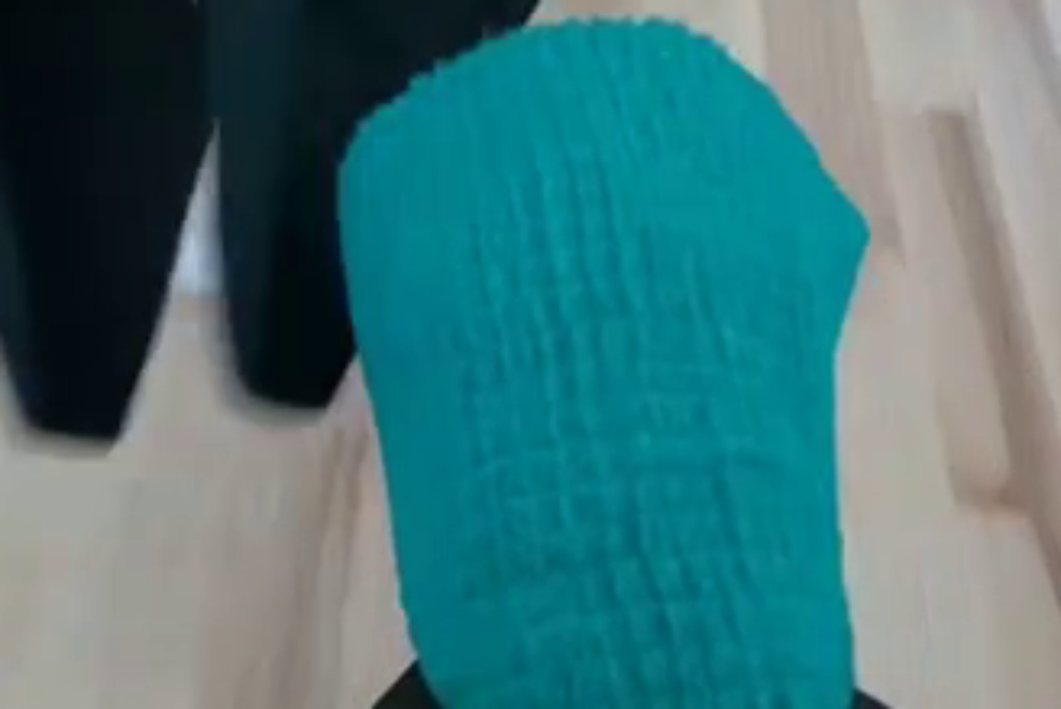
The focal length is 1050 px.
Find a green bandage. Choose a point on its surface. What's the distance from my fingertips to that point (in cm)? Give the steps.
Where the fingertips would meet: at (604, 664), depth ≈ 10.9 cm
Green bandage: at (603, 396), depth ≈ 7.4 cm
Ahead = object depth - fingertip depth = 7.4 - 10.9 = -3.5 cm
Right of the fingertips ≈ -0.3 cm
Down from the fingertips ≈ -2.5 cm
Distance = √(ahead² + right² + down²) = √((-3.5)² + (-0.3)² + (-2.5)²) = 4.3 cm
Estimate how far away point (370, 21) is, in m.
0.090
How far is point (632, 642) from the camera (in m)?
0.071
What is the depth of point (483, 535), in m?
0.075
